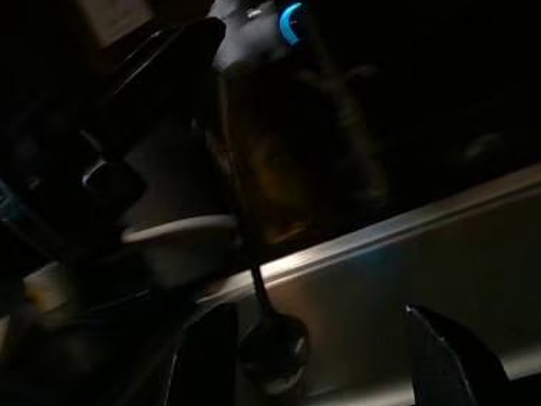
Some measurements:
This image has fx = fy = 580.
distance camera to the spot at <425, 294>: 62.2 centimetres
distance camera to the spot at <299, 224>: 70.0 centimetres
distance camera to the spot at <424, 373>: 9.8 centimetres
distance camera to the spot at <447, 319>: 10.2 centimetres
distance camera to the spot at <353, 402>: 66.8 centimetres
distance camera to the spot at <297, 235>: 70.4 centimetres
